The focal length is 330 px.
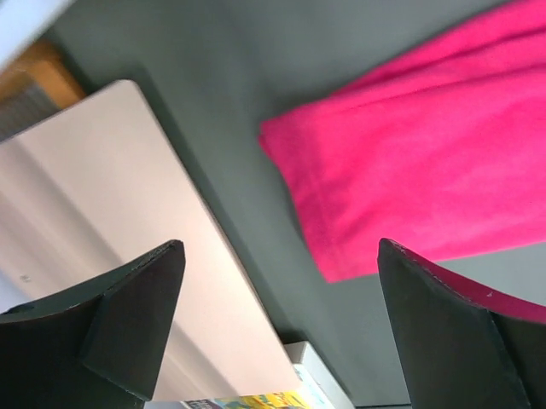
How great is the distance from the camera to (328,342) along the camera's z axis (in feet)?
1.12

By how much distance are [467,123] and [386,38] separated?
0.07 meters

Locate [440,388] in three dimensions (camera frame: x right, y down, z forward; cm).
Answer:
(4.5, 5.0, 9.0)

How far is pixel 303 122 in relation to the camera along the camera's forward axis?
0.22 m

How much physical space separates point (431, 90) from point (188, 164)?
0.18 meters

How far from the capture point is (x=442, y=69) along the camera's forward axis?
0.19m

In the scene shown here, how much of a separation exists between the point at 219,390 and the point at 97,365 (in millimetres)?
307

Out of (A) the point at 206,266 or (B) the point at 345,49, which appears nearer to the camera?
(B) the point at 345,49

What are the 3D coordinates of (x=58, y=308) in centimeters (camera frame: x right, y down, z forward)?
(-4.9, 2.3, 7.4)

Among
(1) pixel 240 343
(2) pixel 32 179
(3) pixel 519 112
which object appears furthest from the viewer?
(1) pixel 240 343

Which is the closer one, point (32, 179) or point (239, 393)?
point (32, 179)

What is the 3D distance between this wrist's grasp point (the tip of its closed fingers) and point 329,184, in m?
0.10

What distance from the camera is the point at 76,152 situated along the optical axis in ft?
0.77

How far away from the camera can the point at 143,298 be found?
10.6 centimetres

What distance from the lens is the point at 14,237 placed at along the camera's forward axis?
0.28m

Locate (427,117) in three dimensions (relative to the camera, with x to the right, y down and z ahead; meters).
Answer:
(0.091, -0.053, 0.201)

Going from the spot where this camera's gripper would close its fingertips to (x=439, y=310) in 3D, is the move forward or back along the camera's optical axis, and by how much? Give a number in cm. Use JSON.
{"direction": "back", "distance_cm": 5.9}

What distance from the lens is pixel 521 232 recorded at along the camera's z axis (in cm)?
22.7

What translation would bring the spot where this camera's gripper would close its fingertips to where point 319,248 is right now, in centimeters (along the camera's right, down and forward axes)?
(3.3, 1.6, 11.8)

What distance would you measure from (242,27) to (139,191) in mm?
133

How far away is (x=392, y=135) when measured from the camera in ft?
0.69

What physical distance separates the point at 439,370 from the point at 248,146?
0.19m

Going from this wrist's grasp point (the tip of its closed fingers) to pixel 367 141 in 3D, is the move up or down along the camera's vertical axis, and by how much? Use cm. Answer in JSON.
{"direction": "up", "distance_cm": 6.1}

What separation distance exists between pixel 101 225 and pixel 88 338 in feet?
0.68

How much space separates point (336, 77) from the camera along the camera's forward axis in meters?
0.20

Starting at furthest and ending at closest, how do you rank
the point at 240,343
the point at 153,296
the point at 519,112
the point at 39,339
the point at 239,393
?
the point at 239,393 > the point at 240,343 > the point at 519,112 > the point at 153,296 > the point at 39,339

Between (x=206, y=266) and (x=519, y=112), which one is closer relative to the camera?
(x=519, y=112)
